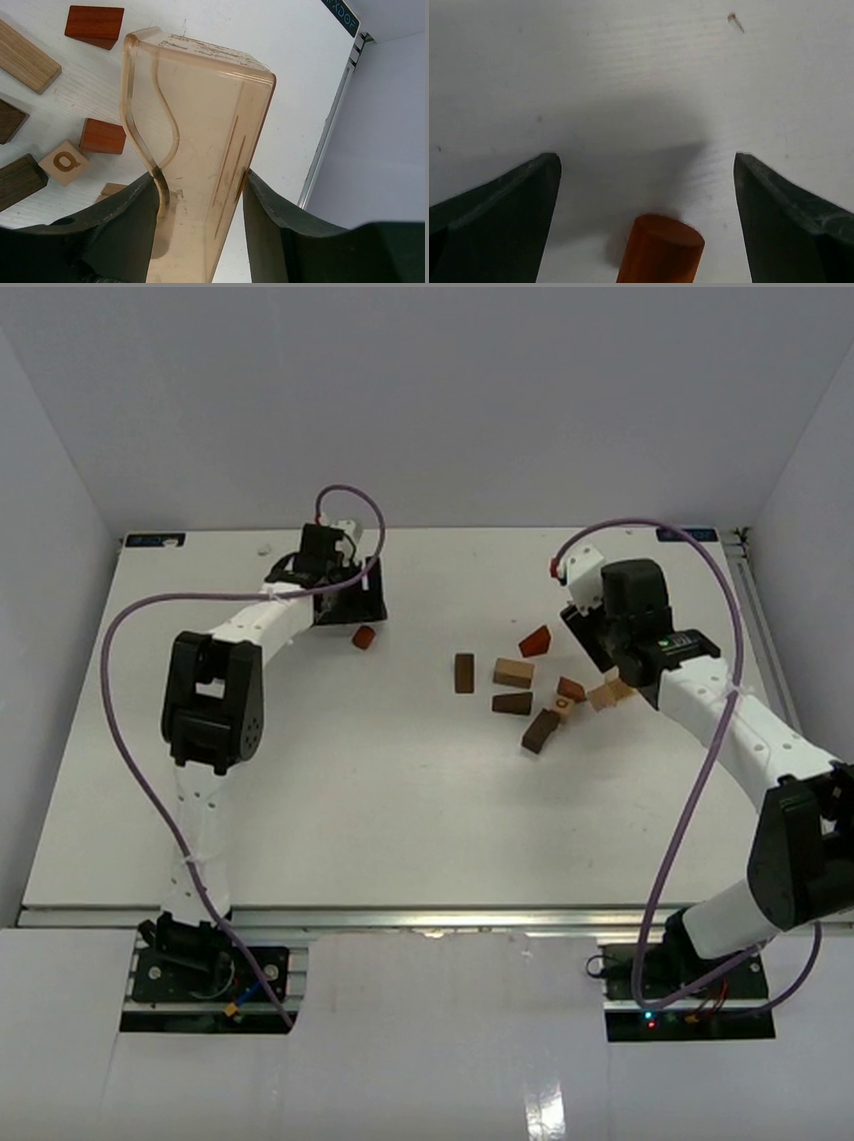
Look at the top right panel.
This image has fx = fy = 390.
(1) Quick sanity check: is the red-brown cylinder at x=660, y=278 closer than 9 cm to the end effector tips?
(A) No (B) Yes
Solution: B
